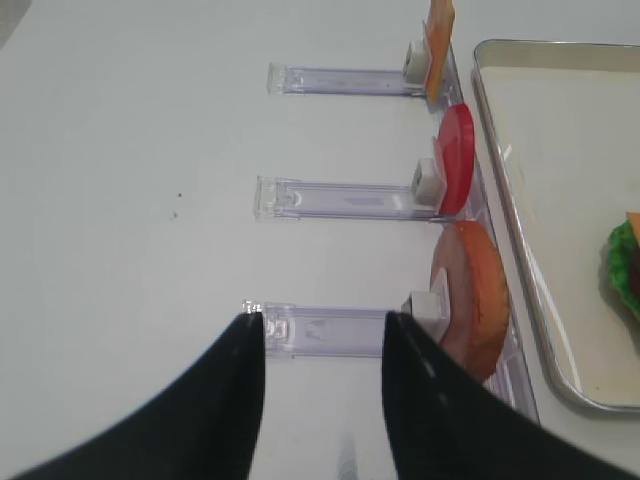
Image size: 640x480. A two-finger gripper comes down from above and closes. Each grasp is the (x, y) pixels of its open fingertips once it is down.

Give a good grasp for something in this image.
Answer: [[425, 153], [485, 155]]

